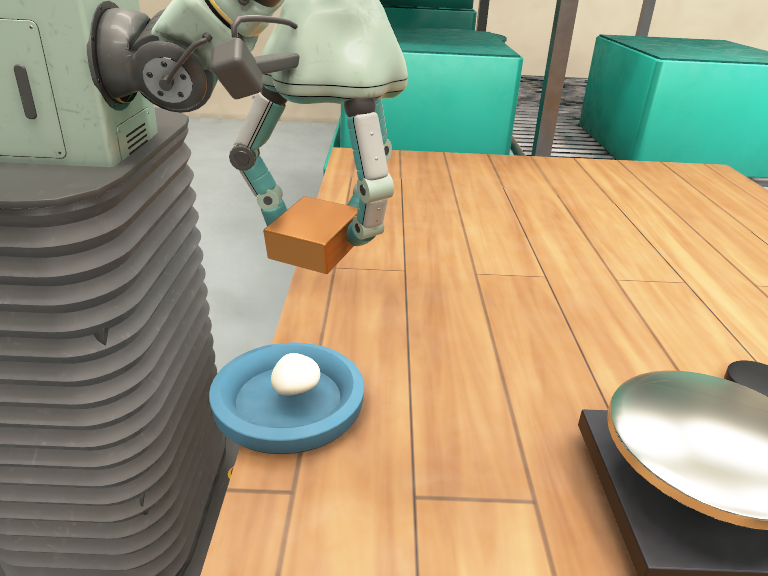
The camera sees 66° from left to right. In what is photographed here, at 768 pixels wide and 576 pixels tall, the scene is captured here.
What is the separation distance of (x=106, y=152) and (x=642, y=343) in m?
0.725

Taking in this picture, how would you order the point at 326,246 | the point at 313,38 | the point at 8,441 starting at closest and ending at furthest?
the point at 313,38, the point at 326,246, the point at 8,441

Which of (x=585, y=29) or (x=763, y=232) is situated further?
(x=585, y=29)

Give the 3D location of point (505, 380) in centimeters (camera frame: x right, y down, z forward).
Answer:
(14.2, 10.8, 69.5)

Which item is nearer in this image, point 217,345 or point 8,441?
point 8,441

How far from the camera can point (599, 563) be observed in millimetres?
488

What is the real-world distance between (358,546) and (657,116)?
150.5 cm

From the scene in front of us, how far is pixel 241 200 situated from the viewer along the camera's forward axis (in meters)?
3.318

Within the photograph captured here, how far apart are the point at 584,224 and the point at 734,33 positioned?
14.722ft

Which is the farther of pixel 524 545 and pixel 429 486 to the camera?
pixel 429 486

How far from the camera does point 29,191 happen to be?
0.667 metres

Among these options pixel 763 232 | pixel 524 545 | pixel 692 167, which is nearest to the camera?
pixel 524 545

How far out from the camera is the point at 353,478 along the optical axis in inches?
21.90

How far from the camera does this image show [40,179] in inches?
27.59

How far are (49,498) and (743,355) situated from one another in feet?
3.243

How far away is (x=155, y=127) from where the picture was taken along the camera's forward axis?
883 millimetres

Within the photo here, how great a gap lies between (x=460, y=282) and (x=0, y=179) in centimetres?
61.2

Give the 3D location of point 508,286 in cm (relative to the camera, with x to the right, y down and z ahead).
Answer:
(18.8, -0.2, 89.6)

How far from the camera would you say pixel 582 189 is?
129.6cm

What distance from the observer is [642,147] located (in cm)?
164.5

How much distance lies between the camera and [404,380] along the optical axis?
0.688 metres

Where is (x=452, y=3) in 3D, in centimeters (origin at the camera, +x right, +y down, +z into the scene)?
(27.0, -112.3, 234.6)

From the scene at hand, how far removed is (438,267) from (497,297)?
11.9cm
